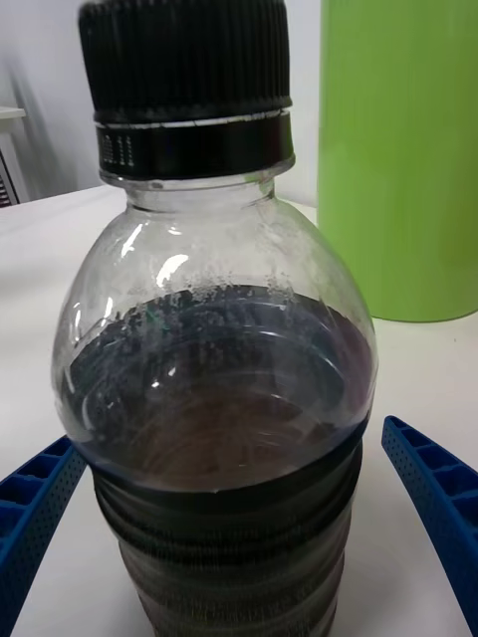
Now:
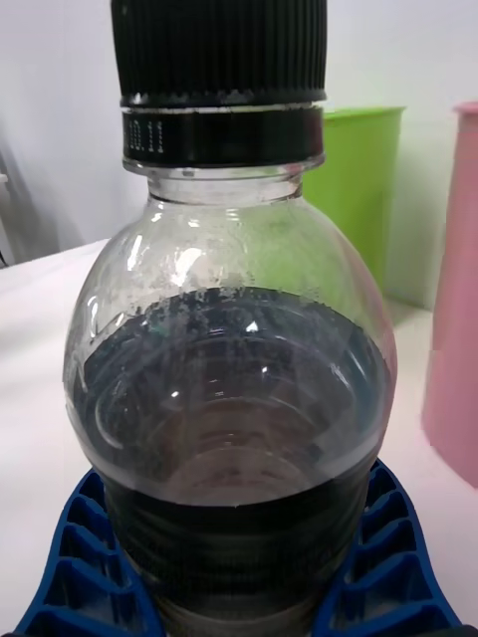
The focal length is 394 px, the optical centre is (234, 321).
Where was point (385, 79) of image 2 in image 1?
out of view
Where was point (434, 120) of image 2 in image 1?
out of view
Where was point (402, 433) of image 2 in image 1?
out of view
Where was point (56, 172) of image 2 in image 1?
[77, 107]
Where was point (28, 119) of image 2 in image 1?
[47, 44]
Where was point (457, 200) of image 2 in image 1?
out of view
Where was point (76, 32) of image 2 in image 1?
out of view
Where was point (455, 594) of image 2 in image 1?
out of view
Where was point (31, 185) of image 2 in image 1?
[50, 124]
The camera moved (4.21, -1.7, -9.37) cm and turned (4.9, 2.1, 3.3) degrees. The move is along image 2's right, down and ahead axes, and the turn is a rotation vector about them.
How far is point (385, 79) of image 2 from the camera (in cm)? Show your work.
Match in image 1: out of view, so can't triangulate
Depth: about 39.6 cm
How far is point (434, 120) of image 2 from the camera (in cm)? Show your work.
Match in image 1: out of view, so can't triangulate
Depth: about 37.8 cm
